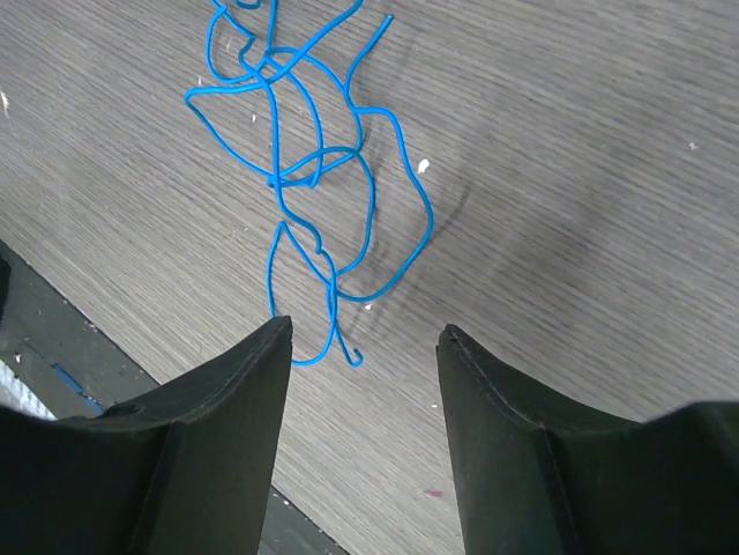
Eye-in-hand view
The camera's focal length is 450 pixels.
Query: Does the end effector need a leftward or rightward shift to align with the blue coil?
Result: left
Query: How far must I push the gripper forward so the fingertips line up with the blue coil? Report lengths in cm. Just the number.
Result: 10.4
